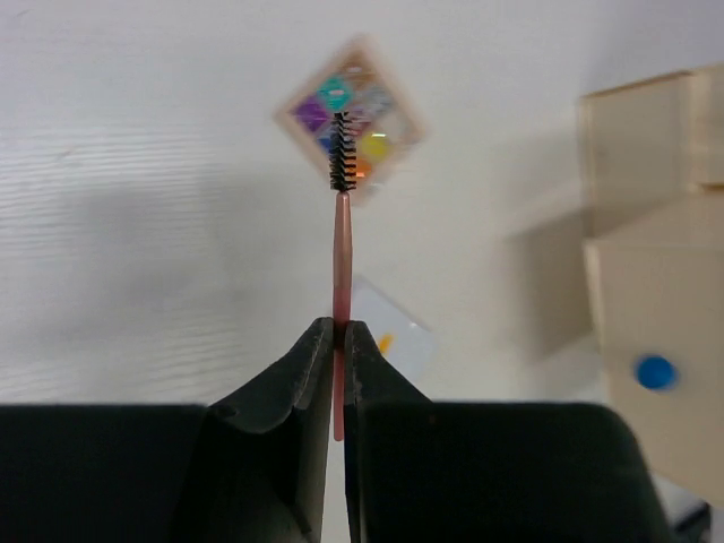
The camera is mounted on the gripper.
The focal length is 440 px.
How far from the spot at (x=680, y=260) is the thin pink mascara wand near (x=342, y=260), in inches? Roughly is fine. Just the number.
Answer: 7
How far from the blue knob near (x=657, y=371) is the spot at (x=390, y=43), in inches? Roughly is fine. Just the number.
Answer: 9
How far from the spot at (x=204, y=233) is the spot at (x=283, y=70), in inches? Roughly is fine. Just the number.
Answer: 4
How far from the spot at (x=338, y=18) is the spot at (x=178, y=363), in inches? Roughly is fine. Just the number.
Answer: 8
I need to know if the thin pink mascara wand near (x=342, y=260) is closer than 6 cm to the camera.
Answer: No
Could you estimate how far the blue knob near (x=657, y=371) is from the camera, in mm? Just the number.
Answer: 235
